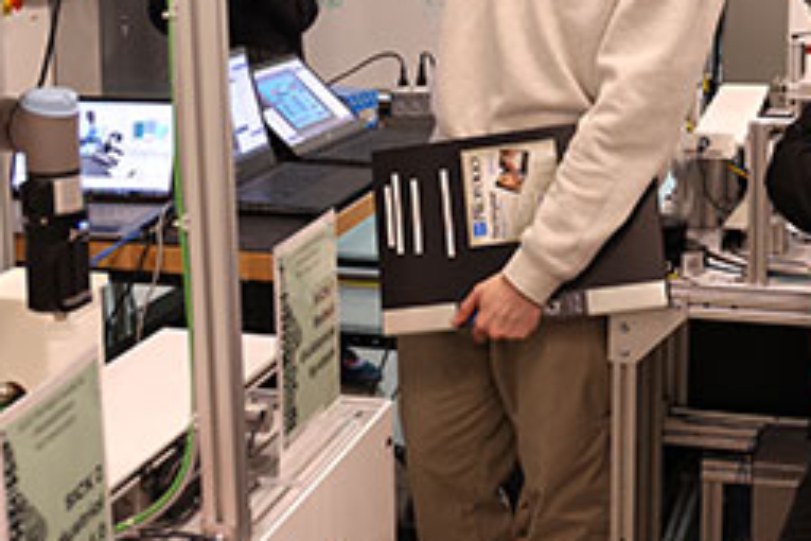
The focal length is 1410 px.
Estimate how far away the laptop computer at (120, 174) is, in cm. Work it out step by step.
Edges: (125, 99), (125, 232)
Actual size ≈ 26.7 cm
Size in pixels = 232 - 99 = 133 px
Distance = focal length × actual size / size in pixels = 1410 × 26.7 / 133 = 283.1 cm
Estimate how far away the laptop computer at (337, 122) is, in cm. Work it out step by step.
Edges: (258, 68), (418, 142)
Actual size ≈ 40.6 cm
Size in pixels = √((418 - 258)² + (142 - 68)²) = 176 px
Distance = focal length × actual size / size in pixels = 1410 × 40.6 / 176 = 325.3 cm
